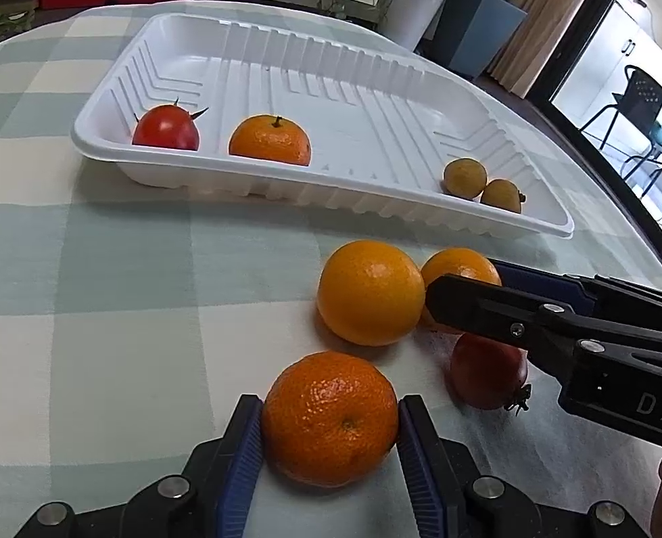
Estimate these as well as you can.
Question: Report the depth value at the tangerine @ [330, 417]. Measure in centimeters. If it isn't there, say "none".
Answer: About 10.4 centimeters.

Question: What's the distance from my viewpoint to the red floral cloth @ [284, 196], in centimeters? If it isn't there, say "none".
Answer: none

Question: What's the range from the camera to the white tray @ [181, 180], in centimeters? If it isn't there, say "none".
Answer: About 17.6 centimeters.

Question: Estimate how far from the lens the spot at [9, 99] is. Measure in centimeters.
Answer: About 19.1 centimeters.

